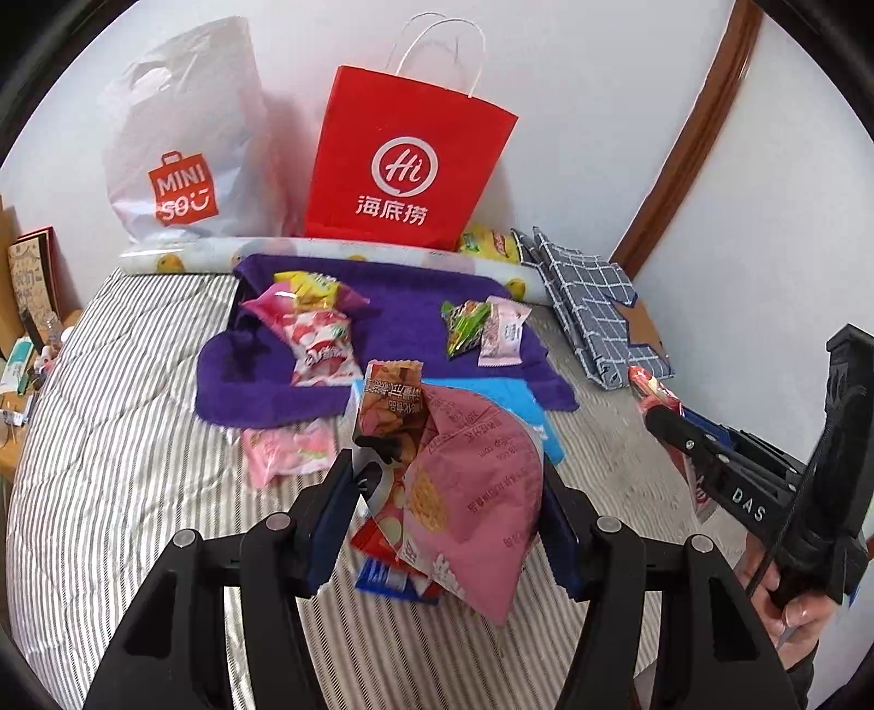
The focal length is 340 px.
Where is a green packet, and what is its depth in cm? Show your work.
Pixel: (465, 319)
Endpoints: (465, 301), (467, 350)
Apparent span = √((467 - 465)² + (350 - 301)²) = 49 px
Real span ≈ 5.4 cm
Depth = focal length × real span / apparent span = 340 × 5.4 / 49 = 37.5 cm
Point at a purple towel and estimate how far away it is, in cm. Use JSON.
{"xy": [244, 368], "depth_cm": 25.7}
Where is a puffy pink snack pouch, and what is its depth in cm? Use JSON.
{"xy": [474, 477], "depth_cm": 9.1}
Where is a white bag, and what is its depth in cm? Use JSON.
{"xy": [189, 166], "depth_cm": 24.3}
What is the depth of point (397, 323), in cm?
38.3
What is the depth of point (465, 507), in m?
0.089
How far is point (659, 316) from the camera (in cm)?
64.9
